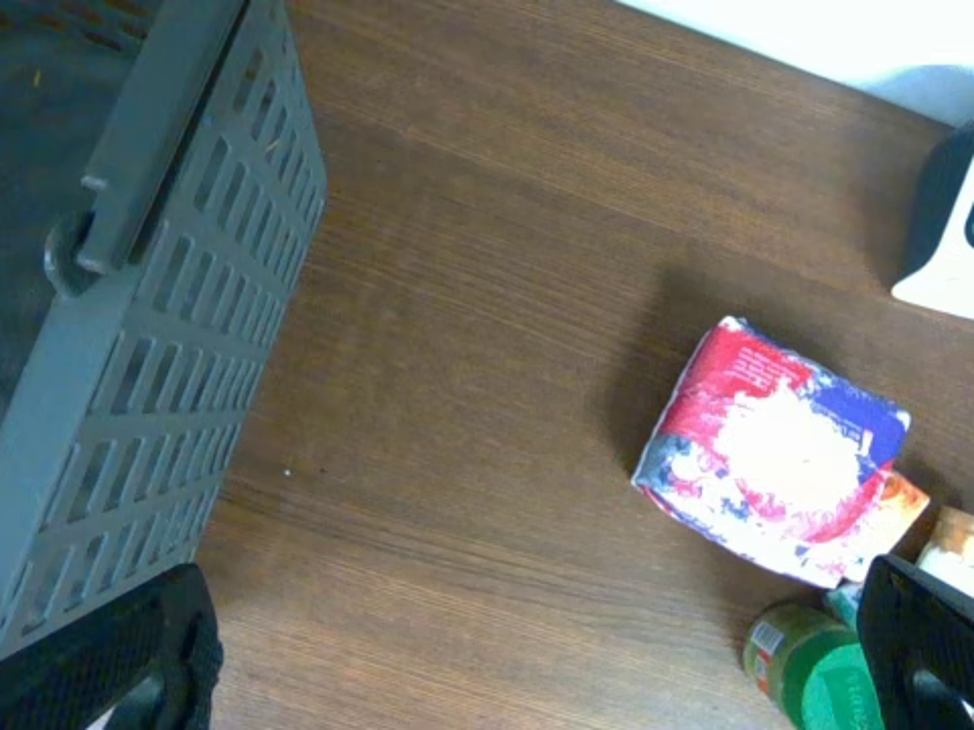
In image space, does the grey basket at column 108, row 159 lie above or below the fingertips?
The grey basket at column 108, row 159 appears above the fingertips in the image.
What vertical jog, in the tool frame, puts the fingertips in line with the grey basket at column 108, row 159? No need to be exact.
You'd move 45 millimeters up.
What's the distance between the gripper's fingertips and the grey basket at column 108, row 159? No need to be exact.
About 170 millimeters from the grey basket.
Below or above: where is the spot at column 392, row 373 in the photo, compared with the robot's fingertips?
In the photo, the spot at column 392, row 373 is above the robot's fingertips.
